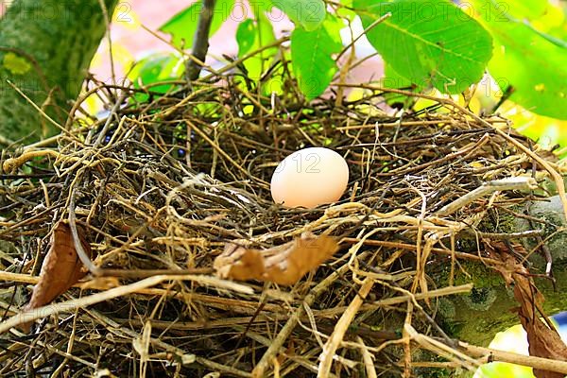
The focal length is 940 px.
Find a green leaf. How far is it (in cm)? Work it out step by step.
Location: (316, 56)
Edges: (307, 98), (328, 14)
Size in pixels = sqrt((328 - 307)^2 + (98 - 14)^2) = 87 px
True size: about 7.3 cm
Distance from the camera = focal length * true size / size in pixels = 940 * 7.3 / 87 = 78.9 cm
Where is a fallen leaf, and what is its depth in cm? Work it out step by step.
Location: (276, 260)
Edges: (214, 268), (337, 249)
Size in pixels = sqrt((337 - 214)^2 + (268 - 249)^2) = 124 px
True size: about 6.7 cm
Distance from the camera = focal length * true size / size in pixels = 940 * 6.7 / 124 = 50.8 cm
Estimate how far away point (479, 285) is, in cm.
61.4
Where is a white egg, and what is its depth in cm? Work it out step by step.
Location: (310, 178)
Edges: (271, 189), (348, 167)
Size in pixels = sqrt((348 - 271)^2 + (189 - 167)^2) = 80 px
True size: about 5.9 cm
Distance from the camera = focal length * true size / size in pixels = 940 * 5.9 / 80 = 69.3 cm
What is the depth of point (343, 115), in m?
0.826
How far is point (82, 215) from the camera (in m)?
0.615
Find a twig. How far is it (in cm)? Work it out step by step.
Location: (488, 191)
Edges: (435, 213), (531, 178)
Size in pixels = sqrt((531 - 435)^2 + (213 - 178)^2) = 102 px
True size: about 6.1 cm
Distance from the camera = focal length * true size / size in pixels = 940 * 6.1 / 102 = 56.2 cm
